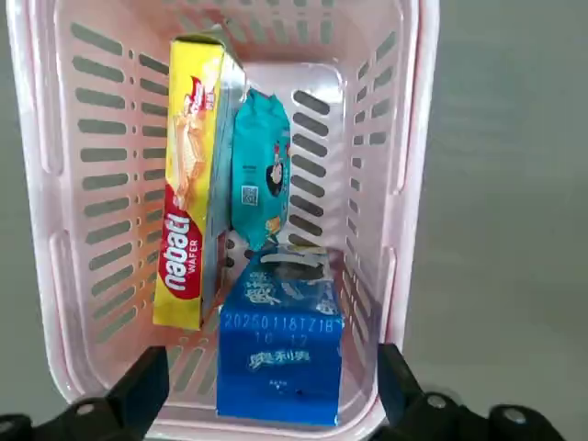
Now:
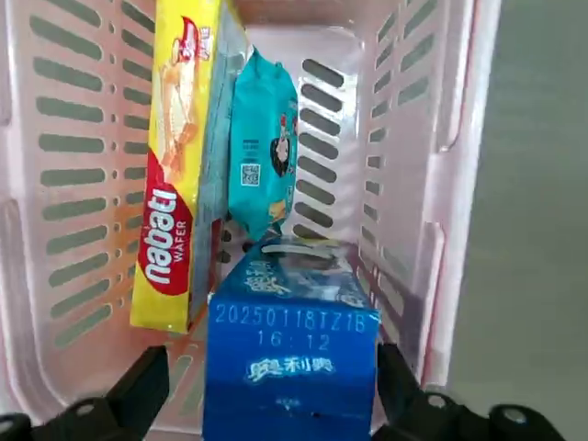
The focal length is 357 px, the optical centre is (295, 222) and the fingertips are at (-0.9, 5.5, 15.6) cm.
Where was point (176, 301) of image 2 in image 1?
[190, 304]
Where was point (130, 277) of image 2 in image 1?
[150, 282]
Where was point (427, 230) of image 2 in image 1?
[385, 252]
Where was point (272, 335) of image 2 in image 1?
[265, 335]
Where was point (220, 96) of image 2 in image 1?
[223, 134]
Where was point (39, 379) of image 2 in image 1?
[86, 367]
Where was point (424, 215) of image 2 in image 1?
[382, 240]
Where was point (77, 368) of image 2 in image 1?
[113, 358]
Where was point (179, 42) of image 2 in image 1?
[189, 97]
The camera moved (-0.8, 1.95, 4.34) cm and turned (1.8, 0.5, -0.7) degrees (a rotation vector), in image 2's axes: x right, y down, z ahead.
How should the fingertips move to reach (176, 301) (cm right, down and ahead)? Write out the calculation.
Same point in image 1: (190, 304)
Lens distortion: small
With the camera's turn undone = (190, 304) rotated by (-1.8, -0.5, 0.7) degrees = (185, 315)
Disparity in y = 315 - 301 = 14 px
Pixels from centre = 315 - 222 = 93 px
Depth = (focal length * move down - pixels from centre * move ahead) / disparity = (357 * 1.95 - 93 * 4.34) / 14 = (696.15 - 403.62) / 14 = 292.53 / 14 = 20.9 cm
Right of the camera = (x - centre x) * depth / focal length = (176 - 295) * 20.9 / 357 = -7.0 cm
Down from the camera = (y - centre y) * depth / focal length = (301 - 222) * 20.9 / 357 = 4.6 cm
From the fingertips = (right, down, depth) - fingertips = (-7.0, 4.6, 20.9) - (-0.9, 5.5, 15.6) = (-6.1, -0.9, 5.3) cm
Is that point where the fingertips would close? no
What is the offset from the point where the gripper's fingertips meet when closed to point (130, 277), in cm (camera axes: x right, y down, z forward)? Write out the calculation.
Same point in image 1: (150, 282)
Lens distortion: small
With the camera's turn undone = (150, 282) rotated by (-1.8, -0.5, 0.7) degrees = (145, 292)
Disparity in x = 145 - 130 = 15 px
Pixels from centre = 145 - 295 = -150 px
Depth = (focal length * move right - pixels from centre * move ahead) / disparity = (357 * (-0.8) - (-150) * 4.34) / 15 = (-285.6 - (-651)) / 15 = 365.4 / 15 = 24.4 cm
Right of the camera = (x - centre x) * depth / focal length = (130 - 295) * 24.4 / 357 = -11.3 cm
Down from the camera = (y - centre y) * depth / focal length = (277 - 222) * 24.4 / 357 = 3.8 cm
From the fingertips = (right, down, depth) - fingertips = (-11.3, 3.8, 24.4) - (-0.9, 5.5, 15.6) = (-10.4, -1.7, 8.8) cm
Is that point where the fingertips would close? no
